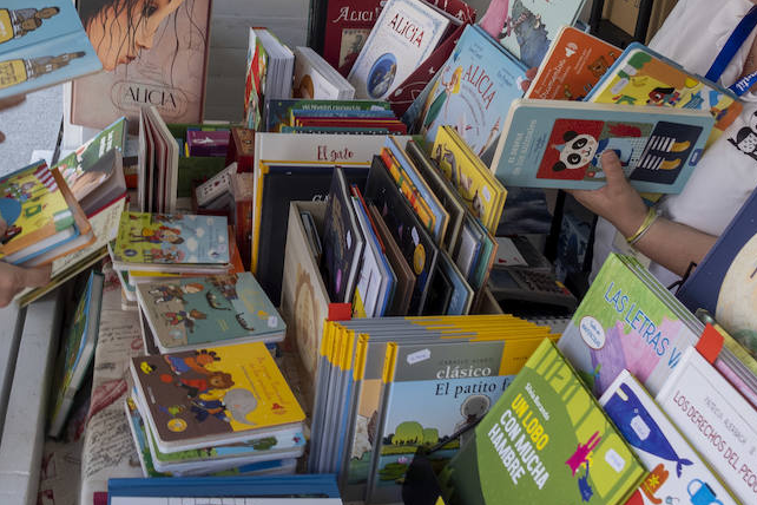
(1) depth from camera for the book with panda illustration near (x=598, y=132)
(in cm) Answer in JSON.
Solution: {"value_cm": 127.0}
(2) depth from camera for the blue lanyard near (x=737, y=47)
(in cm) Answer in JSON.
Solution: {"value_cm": 157.8}
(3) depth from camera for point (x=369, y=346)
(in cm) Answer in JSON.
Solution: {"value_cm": 108.9}
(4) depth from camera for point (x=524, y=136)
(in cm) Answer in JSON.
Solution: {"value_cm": 123.7}
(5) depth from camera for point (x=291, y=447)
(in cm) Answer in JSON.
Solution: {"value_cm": 114.8}
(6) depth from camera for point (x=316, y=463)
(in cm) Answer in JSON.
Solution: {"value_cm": 116.4}
